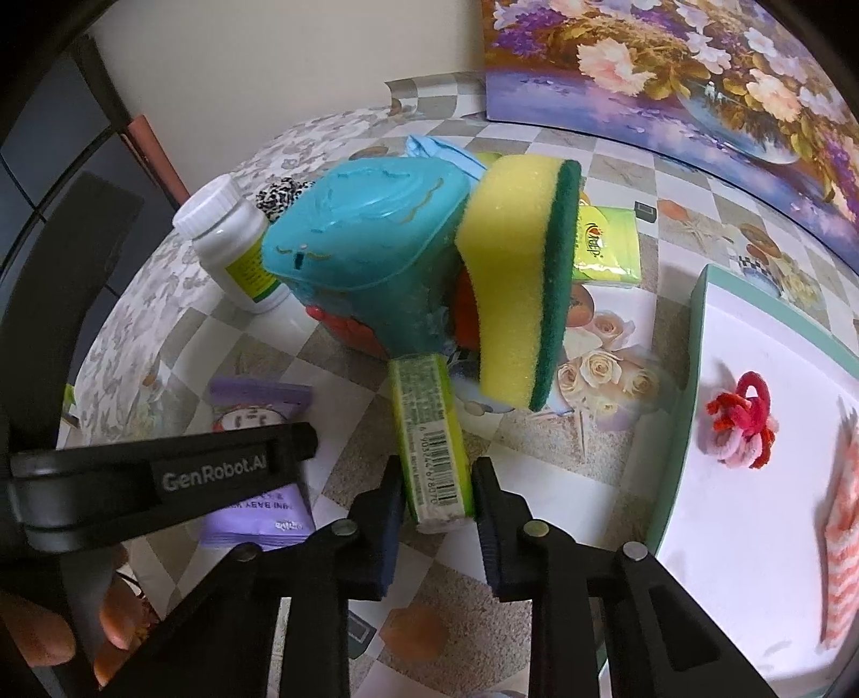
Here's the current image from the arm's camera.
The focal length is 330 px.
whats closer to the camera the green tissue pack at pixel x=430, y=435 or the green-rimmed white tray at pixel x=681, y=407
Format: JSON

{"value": "green tissue pack"}

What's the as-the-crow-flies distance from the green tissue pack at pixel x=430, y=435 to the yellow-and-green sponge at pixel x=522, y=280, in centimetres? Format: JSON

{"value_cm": 5.8}

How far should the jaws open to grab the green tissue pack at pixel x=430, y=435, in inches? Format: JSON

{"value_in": 0.9}

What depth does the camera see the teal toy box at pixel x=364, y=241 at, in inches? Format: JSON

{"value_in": 4.1}

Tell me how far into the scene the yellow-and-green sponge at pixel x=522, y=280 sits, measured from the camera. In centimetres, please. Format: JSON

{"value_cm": 8.9}

